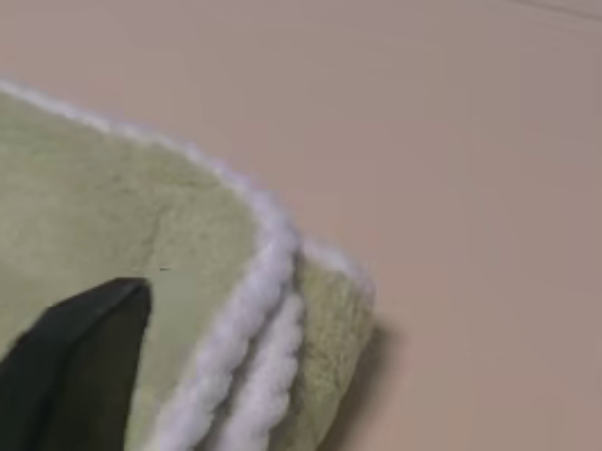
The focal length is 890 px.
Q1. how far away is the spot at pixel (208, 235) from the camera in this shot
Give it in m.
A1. 0.213

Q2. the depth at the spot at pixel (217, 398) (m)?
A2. 0.175

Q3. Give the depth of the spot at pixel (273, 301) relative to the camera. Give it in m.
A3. 0.196

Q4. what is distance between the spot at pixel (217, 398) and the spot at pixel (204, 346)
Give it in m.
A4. 0.013

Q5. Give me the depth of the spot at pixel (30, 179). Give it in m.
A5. 0.232

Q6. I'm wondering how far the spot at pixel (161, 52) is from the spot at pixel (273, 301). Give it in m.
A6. 0.208

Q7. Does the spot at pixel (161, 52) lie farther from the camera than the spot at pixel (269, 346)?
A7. yes

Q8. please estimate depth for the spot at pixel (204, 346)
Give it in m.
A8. 0.184

